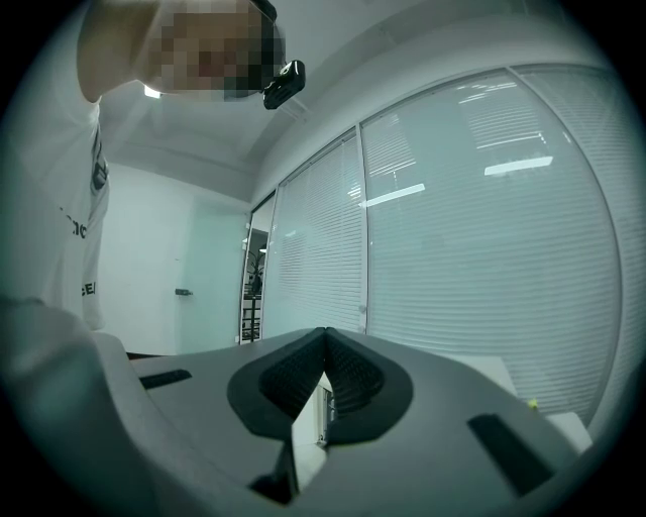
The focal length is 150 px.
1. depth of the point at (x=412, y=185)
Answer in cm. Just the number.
57.3
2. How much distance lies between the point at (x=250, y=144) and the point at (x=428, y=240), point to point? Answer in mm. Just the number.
2820
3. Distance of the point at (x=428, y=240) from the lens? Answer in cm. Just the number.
50.5
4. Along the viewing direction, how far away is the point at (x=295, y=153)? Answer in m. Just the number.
1.446
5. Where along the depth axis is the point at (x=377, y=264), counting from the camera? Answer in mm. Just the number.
650
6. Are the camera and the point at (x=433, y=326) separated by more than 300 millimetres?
Yes.
